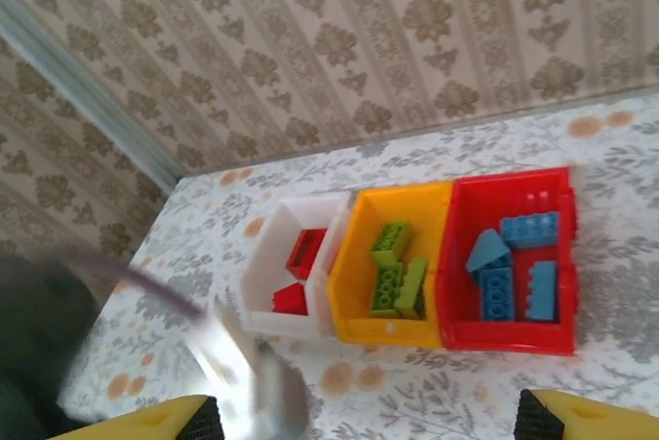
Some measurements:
Question: Which vertical rule-of-thirds line is the blue lego at 542,299 nearer to: right or left?
(1) right
(2) left
Answer: 1

Question: Is the gripper's right side, from the camera's view, the side facing the blue brick at 496,281?
(1) yes
(2) no
Answer: 1

Question: To get farther from the blue brick at 496,281, which way should the gripper slide sideways in the camera's view, left or right?
(1) left
(2) right
Answer: 1

